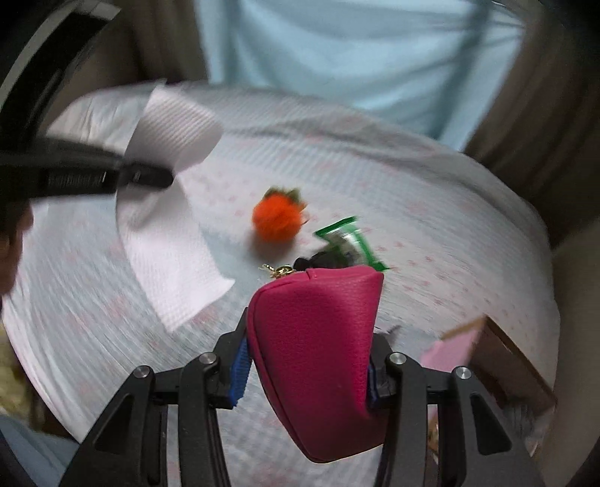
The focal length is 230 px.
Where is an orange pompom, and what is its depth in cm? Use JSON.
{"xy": [276, 217], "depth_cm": 30.8}
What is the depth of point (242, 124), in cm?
50.2
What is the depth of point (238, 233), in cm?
35.3
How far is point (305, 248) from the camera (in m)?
0.349
